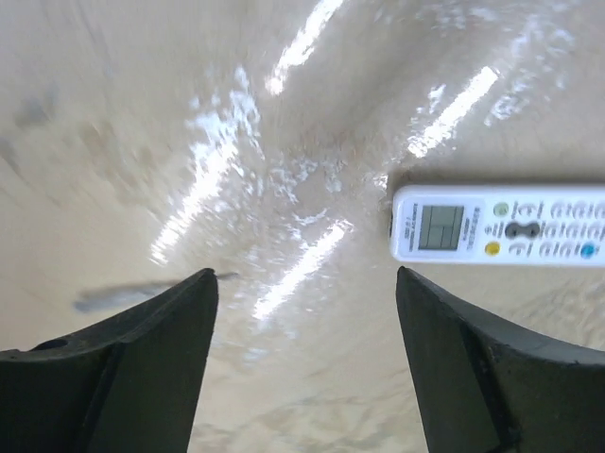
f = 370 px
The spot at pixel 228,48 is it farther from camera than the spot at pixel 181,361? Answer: yes
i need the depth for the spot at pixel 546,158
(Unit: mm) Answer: 212 mm
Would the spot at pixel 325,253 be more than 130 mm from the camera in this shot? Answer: yes
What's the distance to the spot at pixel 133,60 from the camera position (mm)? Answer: 210 mm
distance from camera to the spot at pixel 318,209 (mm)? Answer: 242 mm
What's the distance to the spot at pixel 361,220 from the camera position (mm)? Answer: 242 mm
